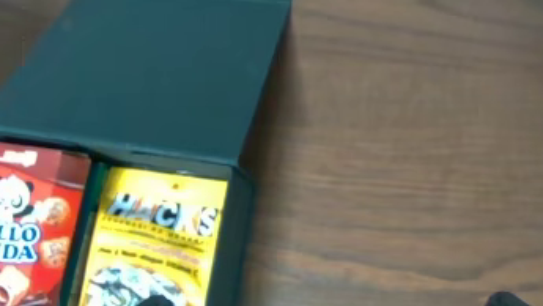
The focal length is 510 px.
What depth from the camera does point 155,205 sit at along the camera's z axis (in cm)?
40.3

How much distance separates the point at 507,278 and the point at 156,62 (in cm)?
32.8

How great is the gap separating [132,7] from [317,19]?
6.48 inches

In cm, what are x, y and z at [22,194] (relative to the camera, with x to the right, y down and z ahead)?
(-16.9, 2.8, 36.8)

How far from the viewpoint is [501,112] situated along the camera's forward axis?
41.2 centimetres

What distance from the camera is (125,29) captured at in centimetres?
45.0

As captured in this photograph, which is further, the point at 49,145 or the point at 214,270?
the point at 49,145

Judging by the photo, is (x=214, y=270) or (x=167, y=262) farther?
(x=167, y=262)

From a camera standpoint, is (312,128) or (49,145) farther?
(312,128)

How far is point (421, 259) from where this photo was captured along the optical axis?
39.8 centimetres

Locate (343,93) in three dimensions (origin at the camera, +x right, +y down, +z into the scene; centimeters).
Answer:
(6.3, -5.1, 43.8)

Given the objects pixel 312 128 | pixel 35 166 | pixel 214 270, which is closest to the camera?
pixel 214 270

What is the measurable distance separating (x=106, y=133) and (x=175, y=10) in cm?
14.5

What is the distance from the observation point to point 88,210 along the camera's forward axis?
0.40 metres

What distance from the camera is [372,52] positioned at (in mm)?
442

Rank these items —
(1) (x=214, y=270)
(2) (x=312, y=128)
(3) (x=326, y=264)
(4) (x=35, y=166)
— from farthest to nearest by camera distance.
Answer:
1. (2) (x=312, y=128)
2. (3) (x=326, y=264)
3. (4) (x=35, y=166)
4. (1) (x=214, y=270)

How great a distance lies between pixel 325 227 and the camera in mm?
416

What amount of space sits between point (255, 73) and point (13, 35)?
0.824ft

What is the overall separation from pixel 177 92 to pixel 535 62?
30.1cm

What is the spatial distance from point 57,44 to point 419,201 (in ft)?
1.07

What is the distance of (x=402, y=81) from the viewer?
43.2cm

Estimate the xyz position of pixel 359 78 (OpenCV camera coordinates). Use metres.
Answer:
(0.077, -0.065, 0.439)

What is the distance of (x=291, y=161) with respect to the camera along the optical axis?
1.418ft
